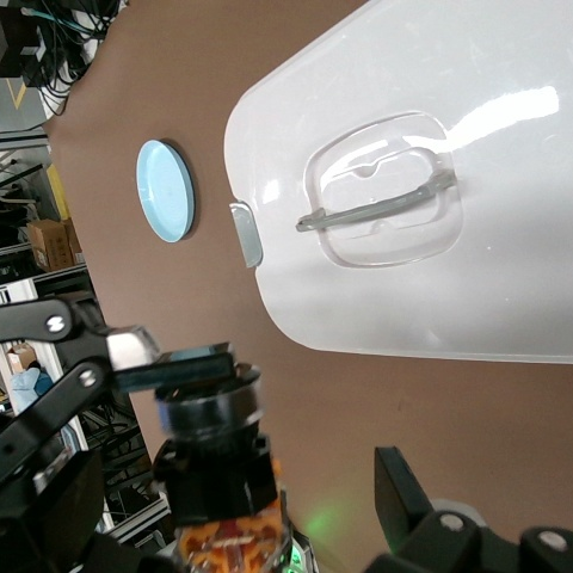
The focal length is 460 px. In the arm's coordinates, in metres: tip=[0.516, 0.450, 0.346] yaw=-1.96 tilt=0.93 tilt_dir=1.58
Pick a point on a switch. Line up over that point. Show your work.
Switch: pixel (220, 472)
Spot straight below the gripper: (502, 297)
Gap right in the image ≈ -0.015 m
Gap up in the image ≈ -0.020 m
Image right, in the arm's axes = (cos(yaw), sin(yaw)) = (cos(-1.96), sin(-1.96)) = (-0.379, -0.925)
Image up, in the arm's axes = (-sin(yaw), cos(yaw)) = (0.925, -0.379)
Move = gap right · image right + gap up · image up = -0.015 · (-0.379, -0.925) + (-0.020) · (0.925, -0.379) = (-0.013, 0.021) m
New position = tip + move = (0.516, 0.450) + (-0.013, 0.021) = (0.503, 0.471) m
Distance to move = √((-0.013)² + 0.021²) = 0.025 m
Already lined up (within 0.02 m)? 0.025 ≥ 0.02, so no
